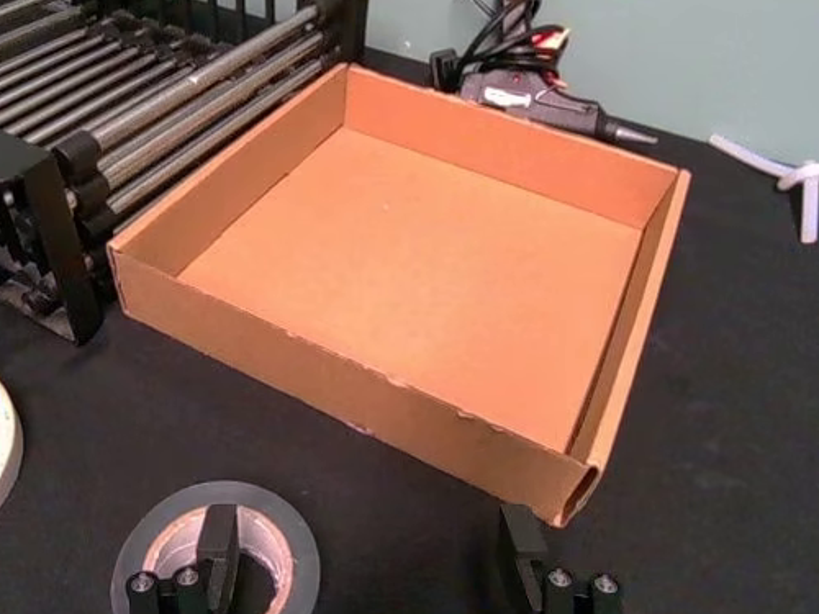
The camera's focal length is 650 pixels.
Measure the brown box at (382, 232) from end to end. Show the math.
Physical span ≈ 20.0 cm
Opposite edges: (220, 154), (637, 356)
Apparent span = √((637 − 220)² + (356 − 154)²) = 463 px
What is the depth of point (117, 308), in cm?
28.5
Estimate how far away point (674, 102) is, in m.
0.412
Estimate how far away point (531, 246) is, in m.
0.333
